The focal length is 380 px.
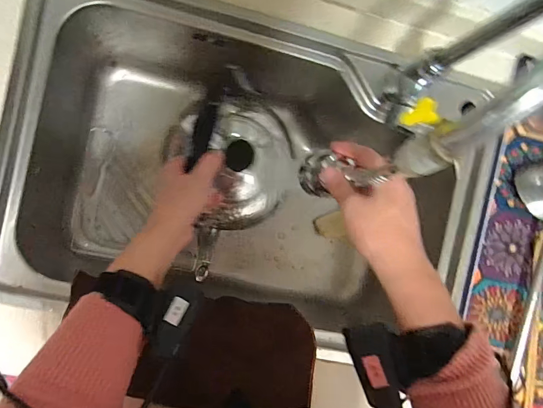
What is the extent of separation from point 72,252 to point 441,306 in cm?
55.3

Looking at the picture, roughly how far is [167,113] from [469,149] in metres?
0.502

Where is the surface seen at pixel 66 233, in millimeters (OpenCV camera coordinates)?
(-353, 51, 606)

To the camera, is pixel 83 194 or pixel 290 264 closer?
pixel 83 194

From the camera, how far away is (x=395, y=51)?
0.585 meters

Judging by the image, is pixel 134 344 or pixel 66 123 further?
pixel 66 123

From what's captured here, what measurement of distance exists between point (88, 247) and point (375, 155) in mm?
495

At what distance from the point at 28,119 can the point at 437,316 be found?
0.513 metres

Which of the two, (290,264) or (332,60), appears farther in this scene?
(290,264)

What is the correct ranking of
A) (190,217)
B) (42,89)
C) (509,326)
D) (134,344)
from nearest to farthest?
(134,344)
(190,217)
(42,89)
(509,326)

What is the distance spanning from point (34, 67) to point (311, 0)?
387mm

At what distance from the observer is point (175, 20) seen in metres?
0.536

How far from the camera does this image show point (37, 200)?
20.03 inches

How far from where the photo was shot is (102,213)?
650 mm

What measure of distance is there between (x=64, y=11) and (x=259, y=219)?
0.388 meters

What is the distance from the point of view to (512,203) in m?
0.614

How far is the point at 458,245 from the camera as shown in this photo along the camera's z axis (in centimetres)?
59.9

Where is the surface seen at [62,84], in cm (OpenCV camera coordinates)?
(-30.9, -17.5, 53.0)

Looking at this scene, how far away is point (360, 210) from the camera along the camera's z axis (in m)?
0.349

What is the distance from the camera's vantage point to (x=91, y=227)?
25.27 inches

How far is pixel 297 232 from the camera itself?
749 mm

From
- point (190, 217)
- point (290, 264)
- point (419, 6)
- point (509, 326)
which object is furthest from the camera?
point (290, 264)

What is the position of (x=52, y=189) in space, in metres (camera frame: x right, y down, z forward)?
(-0.342, -0.022, 0.549)
